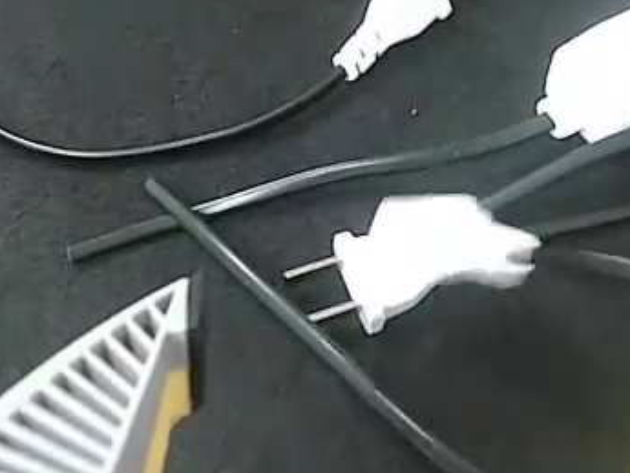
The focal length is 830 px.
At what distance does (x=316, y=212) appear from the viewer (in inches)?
9.00

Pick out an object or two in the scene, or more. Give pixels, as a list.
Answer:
- thin loose black cord (349,369)

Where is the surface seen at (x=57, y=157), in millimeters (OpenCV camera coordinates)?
(-77, -23, 242)

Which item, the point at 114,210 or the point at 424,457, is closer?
the point at 424,457

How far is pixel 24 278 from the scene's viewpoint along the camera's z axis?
22.5 cm

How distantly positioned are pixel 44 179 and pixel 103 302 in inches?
1.77

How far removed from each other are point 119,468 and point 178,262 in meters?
0.14

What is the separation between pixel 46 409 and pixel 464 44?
190 mm

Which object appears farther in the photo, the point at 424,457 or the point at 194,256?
the point at 194,256

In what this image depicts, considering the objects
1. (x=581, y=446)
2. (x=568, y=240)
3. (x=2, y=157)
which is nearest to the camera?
(x=581, y=446)

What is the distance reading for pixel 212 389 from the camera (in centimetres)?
20.9

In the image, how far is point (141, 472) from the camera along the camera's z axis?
9.8 cm

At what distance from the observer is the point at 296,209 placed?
0.753 feet

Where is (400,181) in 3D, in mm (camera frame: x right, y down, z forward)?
(24, -15, 232)

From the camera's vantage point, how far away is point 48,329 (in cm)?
21.8

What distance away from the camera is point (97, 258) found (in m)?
0.23

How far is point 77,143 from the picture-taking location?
0.24 metres
